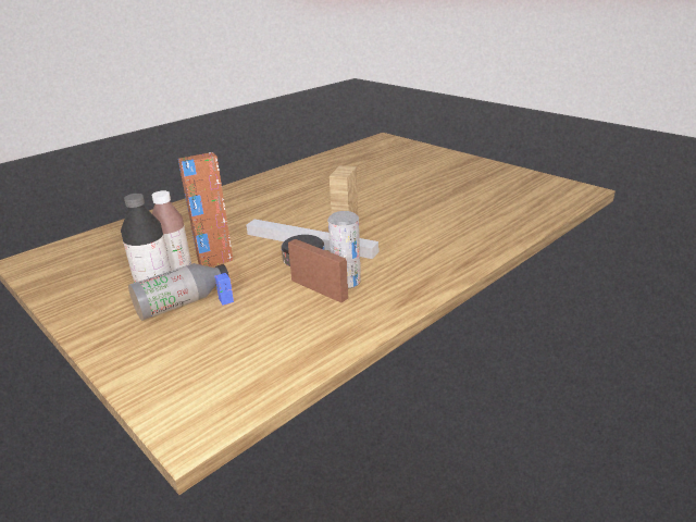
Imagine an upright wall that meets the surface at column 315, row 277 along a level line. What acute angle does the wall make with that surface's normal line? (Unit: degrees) 90
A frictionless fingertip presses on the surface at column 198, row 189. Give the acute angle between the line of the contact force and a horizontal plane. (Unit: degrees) 0
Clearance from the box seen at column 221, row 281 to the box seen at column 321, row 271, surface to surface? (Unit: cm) 11.6
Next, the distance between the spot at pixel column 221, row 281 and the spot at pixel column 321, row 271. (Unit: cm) 17.2
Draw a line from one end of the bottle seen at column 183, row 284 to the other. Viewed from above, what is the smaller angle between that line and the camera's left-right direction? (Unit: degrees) 35
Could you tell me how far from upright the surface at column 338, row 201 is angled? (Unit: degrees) 0
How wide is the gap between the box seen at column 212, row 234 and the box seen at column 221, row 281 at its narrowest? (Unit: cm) 12.6
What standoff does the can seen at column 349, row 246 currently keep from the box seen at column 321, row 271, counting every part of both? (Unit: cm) 1.2
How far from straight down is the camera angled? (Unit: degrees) 61
